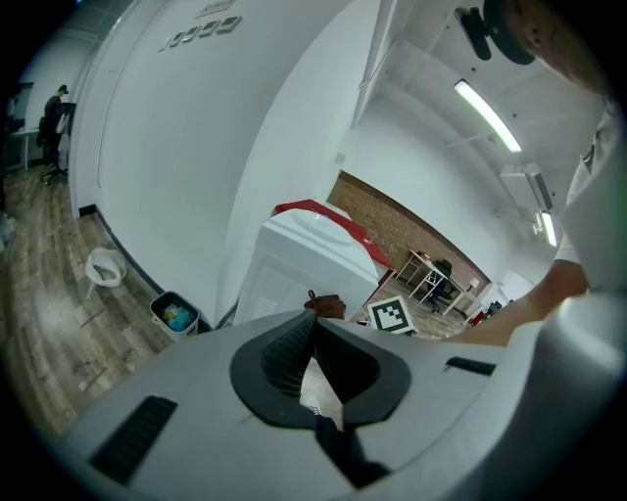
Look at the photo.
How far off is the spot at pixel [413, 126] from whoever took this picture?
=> Maybe 1.95 m.
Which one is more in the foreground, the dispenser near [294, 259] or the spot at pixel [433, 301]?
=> The dispenser near [294, 259] is nearer the lens.
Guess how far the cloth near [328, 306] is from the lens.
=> The camera is 0.31 m from the cloth near [328, 306].
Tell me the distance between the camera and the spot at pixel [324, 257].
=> Depth: 0.28 m.
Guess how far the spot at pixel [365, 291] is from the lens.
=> The spot at pixel [365, 291] sits about 0.30 m away.
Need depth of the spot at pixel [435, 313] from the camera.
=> Depth: 2.62 m.
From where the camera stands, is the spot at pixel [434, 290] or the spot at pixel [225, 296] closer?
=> The spot at pixel [225, 296], by the look of it.
